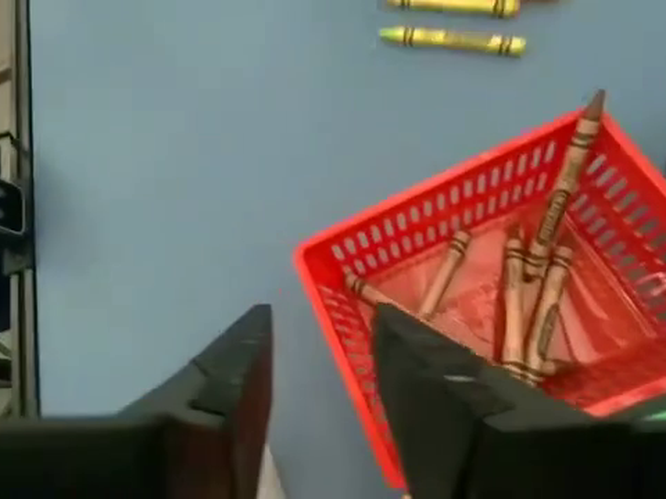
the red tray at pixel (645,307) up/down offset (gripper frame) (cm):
4 down
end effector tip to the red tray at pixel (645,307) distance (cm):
19
